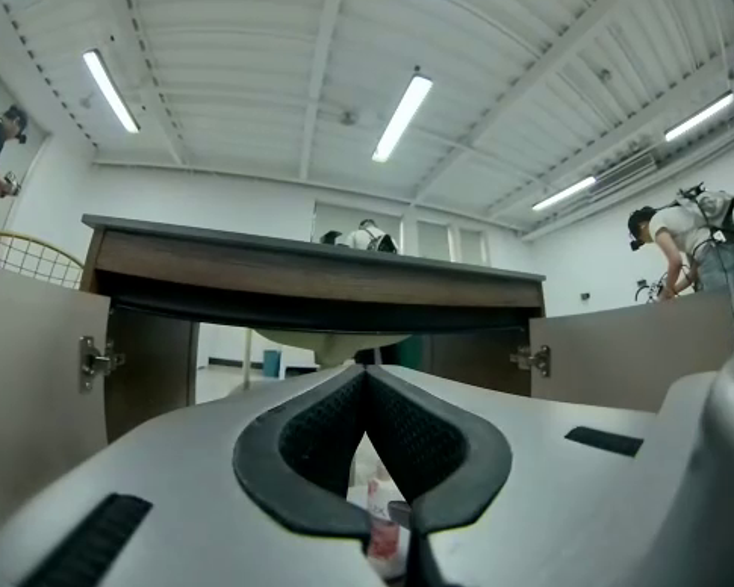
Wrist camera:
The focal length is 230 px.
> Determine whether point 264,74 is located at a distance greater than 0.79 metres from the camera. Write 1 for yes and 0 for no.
1
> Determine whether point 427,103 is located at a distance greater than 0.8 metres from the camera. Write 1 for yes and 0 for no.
1
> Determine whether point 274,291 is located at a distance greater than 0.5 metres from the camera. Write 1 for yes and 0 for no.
0
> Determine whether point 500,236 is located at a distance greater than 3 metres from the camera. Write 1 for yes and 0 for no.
1
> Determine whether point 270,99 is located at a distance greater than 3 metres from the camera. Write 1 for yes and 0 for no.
0
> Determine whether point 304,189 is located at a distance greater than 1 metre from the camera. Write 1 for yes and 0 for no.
1
